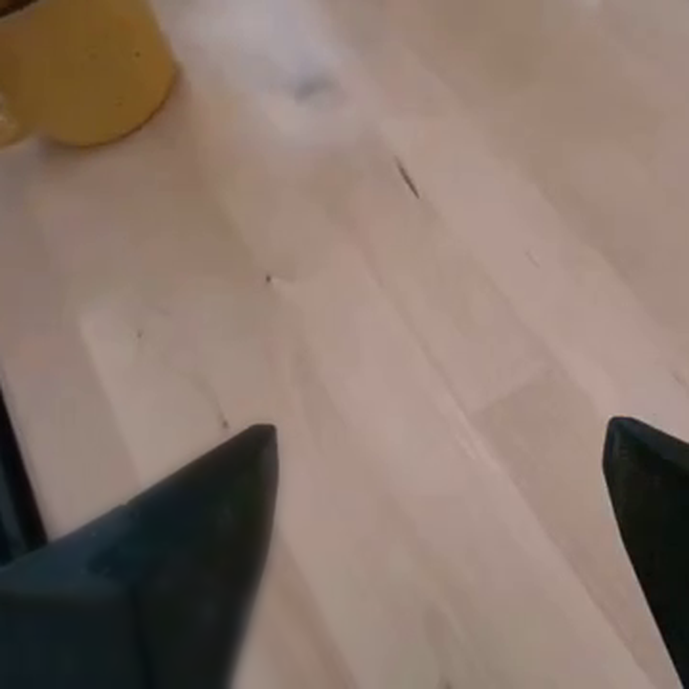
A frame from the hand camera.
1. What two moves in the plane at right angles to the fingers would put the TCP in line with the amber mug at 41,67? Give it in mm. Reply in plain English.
Approximately 185 mm to the left and 78 mm up.
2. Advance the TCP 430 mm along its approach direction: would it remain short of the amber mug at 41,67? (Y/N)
N
